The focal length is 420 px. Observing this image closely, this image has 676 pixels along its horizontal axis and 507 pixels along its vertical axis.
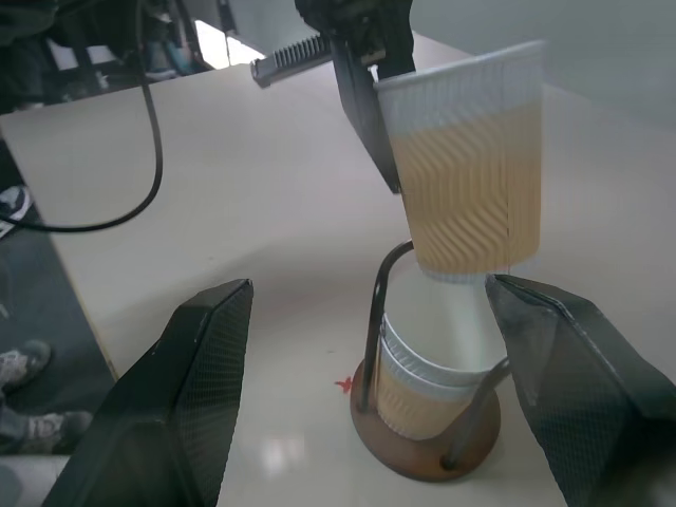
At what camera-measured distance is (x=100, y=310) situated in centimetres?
35.6

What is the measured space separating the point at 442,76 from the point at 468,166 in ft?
0.114

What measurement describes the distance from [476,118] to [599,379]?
0.114 metres

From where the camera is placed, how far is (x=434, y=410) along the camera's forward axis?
227 millimetres

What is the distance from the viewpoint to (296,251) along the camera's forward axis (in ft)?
1.334

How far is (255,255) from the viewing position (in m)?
0.404

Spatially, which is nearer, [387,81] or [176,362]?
[176,362]

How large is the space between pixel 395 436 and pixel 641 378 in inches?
9.38

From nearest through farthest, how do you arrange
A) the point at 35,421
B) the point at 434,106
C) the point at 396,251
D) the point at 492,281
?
the point at 492,281 → the point at 434,106 → the point at 396,251 → the point at 35,421

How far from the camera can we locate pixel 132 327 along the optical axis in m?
0.346

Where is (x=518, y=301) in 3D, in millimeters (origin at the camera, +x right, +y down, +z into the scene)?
(39, 10, 87)

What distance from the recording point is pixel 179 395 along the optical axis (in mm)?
60

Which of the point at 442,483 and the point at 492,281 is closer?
the point at 492,281

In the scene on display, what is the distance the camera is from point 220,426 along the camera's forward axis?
7.6 centimetres

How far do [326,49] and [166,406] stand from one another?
0.586 feet

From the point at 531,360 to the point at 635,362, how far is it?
0.020 meters

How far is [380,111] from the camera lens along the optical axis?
17.7 centimetres

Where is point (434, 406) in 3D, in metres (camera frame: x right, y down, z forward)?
(0.054, 0.081, 0.222)

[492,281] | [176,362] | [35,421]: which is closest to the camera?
[176,362]

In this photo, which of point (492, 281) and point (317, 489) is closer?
point (492, 281)

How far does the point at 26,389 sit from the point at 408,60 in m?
1.244

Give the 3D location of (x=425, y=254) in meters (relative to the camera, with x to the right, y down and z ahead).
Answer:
(0.041, 0.000, 0.188)

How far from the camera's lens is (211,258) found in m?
0.400
